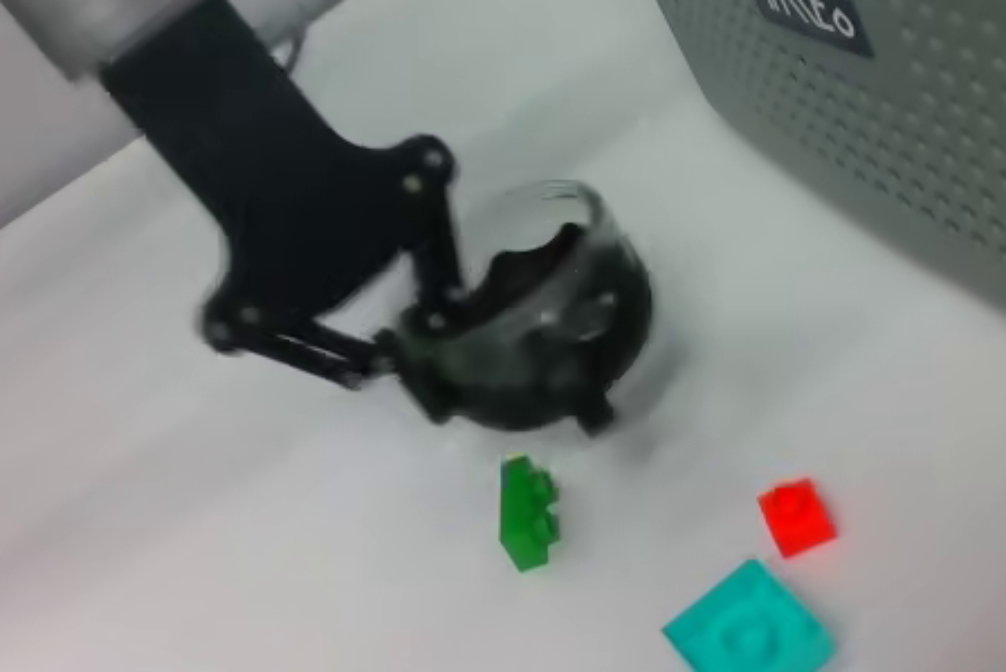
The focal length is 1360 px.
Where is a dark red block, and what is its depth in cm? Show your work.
Pixel: (798, 518)
Edges: (784, 487), (810, 547)
Size in the image = sqrt((810 - 784)^2 + (547 - 487)^2) = 65 px
Actual size ≈ 1.7 cm
Distance from the camera = focal length * actual size / size in the image = 1360 * 1.7 / 65 = 35.6 cm
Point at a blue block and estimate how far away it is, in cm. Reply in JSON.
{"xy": [746, 637], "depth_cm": 35.0}
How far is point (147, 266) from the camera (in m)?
0.689
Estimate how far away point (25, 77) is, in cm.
78.9
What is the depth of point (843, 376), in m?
0.418
